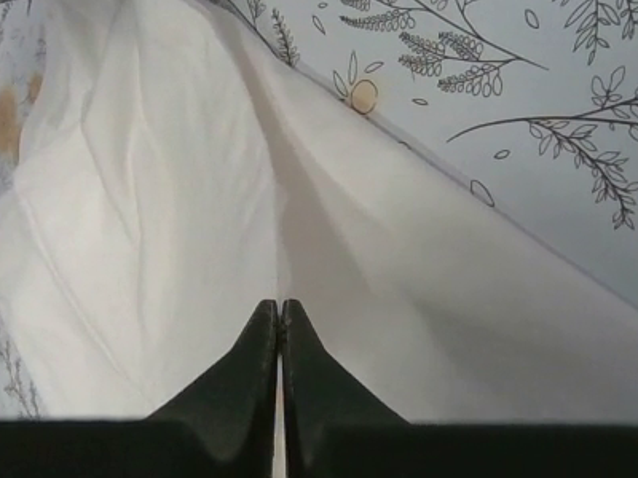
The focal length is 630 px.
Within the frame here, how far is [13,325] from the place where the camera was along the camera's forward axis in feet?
1.149

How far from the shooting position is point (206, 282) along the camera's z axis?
22.1 centimetres

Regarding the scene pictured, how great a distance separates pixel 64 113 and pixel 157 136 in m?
0.099

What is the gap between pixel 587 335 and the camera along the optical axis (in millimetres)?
145

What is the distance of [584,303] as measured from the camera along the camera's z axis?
14.6 centimetres

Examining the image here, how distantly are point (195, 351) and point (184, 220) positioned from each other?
48 millimetres

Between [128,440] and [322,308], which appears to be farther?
[322,308]

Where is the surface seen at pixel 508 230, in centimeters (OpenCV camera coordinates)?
(4.7, -0.2, 15.8)

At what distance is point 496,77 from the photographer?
0.531ft

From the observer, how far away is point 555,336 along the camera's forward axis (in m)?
0.150

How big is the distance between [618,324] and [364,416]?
0.278ft

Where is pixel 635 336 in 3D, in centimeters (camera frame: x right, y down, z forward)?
(6.8, 2.1, 13.8)

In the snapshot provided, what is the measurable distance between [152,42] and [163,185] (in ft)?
0.174

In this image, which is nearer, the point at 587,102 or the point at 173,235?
the point at 587,102

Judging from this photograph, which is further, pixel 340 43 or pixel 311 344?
pixel 340 43

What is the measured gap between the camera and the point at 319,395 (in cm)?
8.8

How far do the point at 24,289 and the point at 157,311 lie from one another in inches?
5.66

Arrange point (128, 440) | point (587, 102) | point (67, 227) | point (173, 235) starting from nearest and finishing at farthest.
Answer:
1. point (128, 440)
2. point (587, 102)
3. point (173, 235)
4. point (67, 227)

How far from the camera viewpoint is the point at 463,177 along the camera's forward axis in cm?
16.8

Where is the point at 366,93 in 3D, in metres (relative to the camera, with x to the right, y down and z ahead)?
(0.014, -0.044, 0.191)

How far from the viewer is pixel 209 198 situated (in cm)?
21.8

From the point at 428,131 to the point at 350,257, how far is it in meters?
0.043

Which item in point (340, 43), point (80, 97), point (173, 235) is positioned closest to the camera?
point (340, 43)
